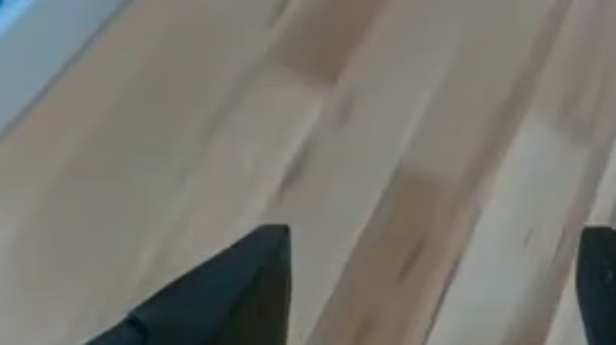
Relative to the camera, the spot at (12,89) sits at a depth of 13.4 inches.
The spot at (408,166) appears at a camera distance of 13.3 inches.
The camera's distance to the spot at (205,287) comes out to 3.3 inches.
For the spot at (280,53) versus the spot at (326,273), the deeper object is the spot at (280,53).
